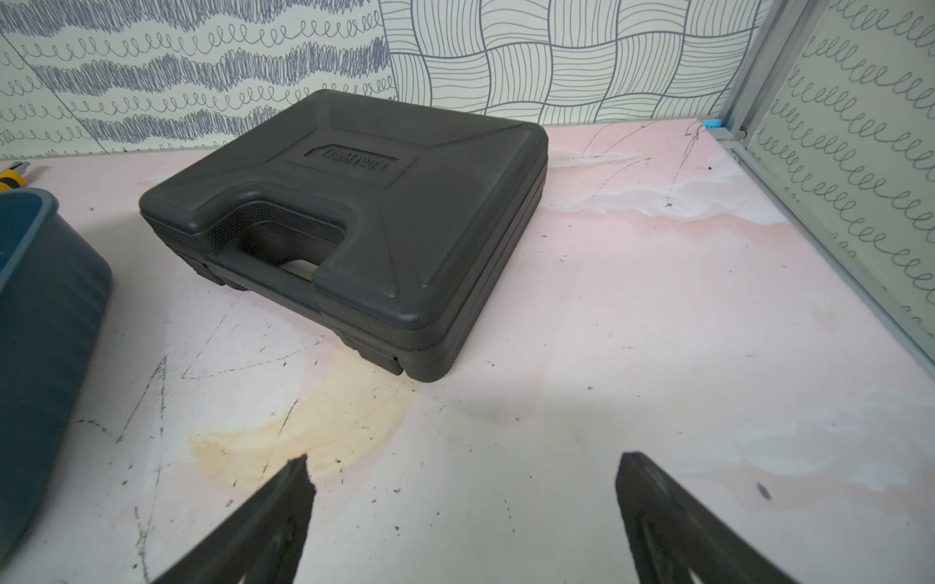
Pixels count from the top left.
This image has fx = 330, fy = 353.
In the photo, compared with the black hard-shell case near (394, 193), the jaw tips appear lower.
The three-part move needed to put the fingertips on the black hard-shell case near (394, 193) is 4.2 centimetres to the left, 4.7 centimetres up and 13.4 centimetres forward.
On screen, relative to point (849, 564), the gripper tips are higher.
